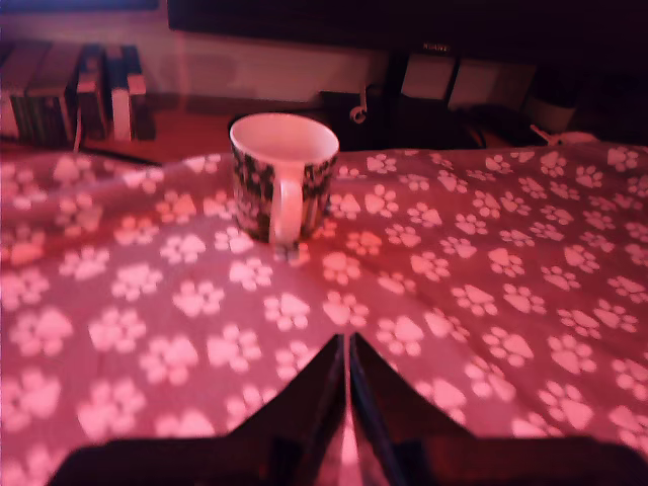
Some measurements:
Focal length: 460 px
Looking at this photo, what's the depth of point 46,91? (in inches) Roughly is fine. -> Point 46,91 sits about 16 inches away.
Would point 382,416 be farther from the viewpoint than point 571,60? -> Nope
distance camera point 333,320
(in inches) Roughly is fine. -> About 12 inches from the camera.
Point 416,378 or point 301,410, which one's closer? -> It's point 301,410.
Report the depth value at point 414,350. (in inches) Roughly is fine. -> Around 12 inches.
